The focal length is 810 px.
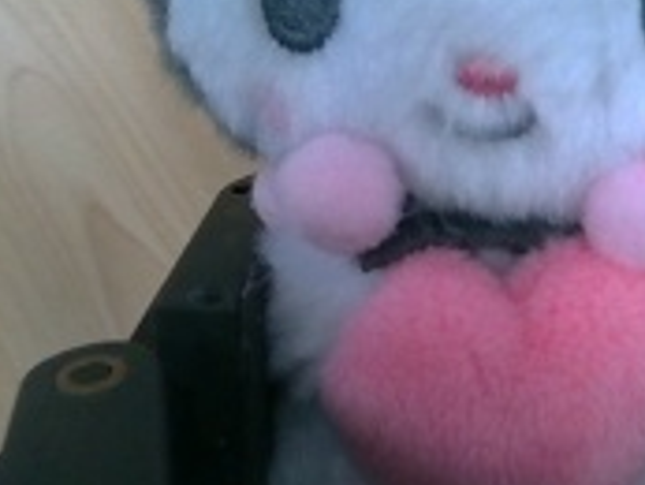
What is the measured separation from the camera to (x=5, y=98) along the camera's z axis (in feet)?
0.779

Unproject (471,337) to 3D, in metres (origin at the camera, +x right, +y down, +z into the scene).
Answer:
(0.013, 0.008, 0.069)

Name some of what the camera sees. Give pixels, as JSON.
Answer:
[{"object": "small plush toy", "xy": [501, 87]}]

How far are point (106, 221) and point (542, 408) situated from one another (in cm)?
19.2

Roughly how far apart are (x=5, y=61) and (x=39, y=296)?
68 millimetres

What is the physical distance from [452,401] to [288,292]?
20 mm

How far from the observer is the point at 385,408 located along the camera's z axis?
0.233 feet

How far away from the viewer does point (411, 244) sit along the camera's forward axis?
0.073 meters

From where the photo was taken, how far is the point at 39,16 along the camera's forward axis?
0.233m

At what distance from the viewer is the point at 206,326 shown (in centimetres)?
7.5

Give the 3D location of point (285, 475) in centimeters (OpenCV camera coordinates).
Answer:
(-0.3, 2.2, 8.0)

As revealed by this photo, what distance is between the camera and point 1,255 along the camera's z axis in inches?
9.65

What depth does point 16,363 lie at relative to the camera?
0.250 m

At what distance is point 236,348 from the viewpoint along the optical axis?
75 mm

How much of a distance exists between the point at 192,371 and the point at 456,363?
24 millimetres

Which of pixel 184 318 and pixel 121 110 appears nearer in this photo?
pixel 184 318

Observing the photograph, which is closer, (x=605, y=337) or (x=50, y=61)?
(x=605, y=337)
